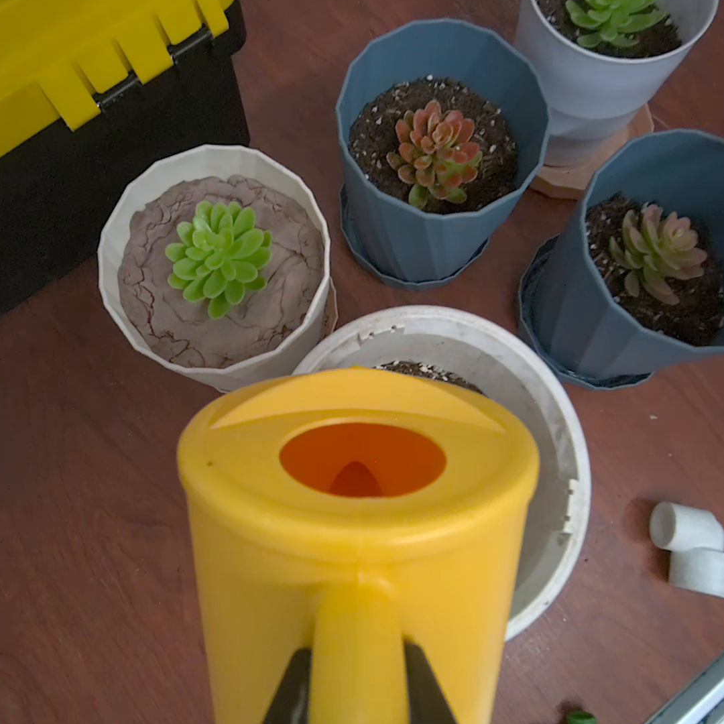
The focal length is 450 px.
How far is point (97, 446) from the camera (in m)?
0.373
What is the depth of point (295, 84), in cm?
43.6
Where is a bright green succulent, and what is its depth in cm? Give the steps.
Location: (608, 28)
Edges: (571, 19), (663, 19)
Span in the image = 663 - 571 = 92 px
Physical span ≈ 6.5 cm
Depth = focal length * physical span / span in the image = 450 * 6.5 / 92 = 31.8 cm
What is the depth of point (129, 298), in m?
0.286
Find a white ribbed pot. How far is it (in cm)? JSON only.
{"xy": [599, 89], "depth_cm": 32.8}
